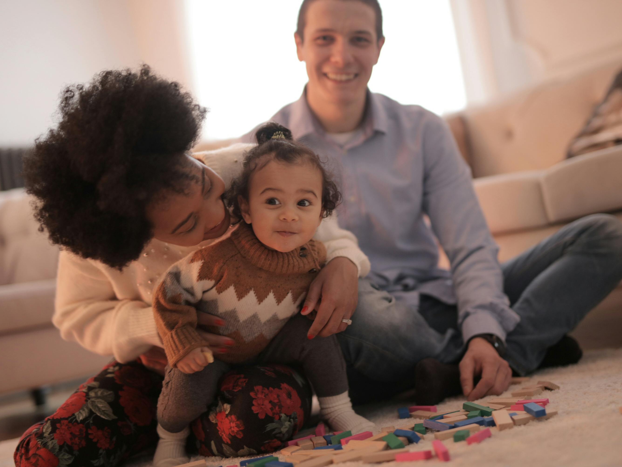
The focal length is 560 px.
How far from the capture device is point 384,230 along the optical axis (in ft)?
4.53

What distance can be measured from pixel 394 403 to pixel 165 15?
4.12m

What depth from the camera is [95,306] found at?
3.74ft

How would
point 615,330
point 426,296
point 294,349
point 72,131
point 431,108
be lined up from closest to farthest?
point 72,131, point 294,349, point 426,296, point 615,330, point 431,108

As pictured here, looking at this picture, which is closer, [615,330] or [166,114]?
[166,114]

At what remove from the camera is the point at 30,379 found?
1.82m

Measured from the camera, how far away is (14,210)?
246cm

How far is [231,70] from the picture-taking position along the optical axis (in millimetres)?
4374

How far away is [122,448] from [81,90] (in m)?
0.64

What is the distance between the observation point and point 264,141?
104 cm

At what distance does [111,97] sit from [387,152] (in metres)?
0.78

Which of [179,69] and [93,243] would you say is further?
[179,69]

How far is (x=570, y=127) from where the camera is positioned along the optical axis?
7.88 ft

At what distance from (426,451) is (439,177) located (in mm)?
835

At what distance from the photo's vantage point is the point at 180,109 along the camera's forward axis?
0.89 meters

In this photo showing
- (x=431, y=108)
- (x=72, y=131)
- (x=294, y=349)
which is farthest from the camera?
(x=431, y=108)

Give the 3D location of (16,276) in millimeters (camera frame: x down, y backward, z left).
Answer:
(180, -2352, 1236)

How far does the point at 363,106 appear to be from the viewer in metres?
1.47

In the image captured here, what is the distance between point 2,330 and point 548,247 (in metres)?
1.66

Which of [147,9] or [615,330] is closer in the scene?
[615,330]

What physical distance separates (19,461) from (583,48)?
3854 millimetres

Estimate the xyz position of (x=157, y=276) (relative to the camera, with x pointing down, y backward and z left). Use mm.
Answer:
(84, -1101, 304)

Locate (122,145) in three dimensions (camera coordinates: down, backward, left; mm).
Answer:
(-125, -799, 270)
